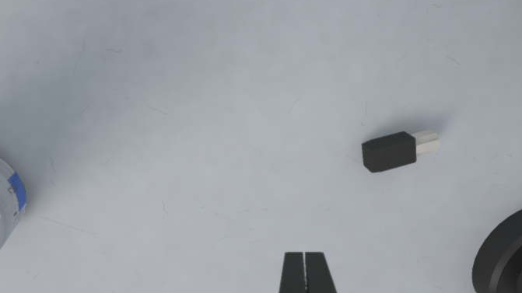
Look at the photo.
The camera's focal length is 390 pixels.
the plug at x=397, y=149 from gripper fingertips (inches): 4
the spot at pixel x=372, y=36 side relative to gripper (left/right): right
the spot at pixel x=289, y=47 approach depth from the gripper tips (inches): 3
the spot at pixel x=372, y=36 forward distance from tips along the gripper's axis (inches): 4
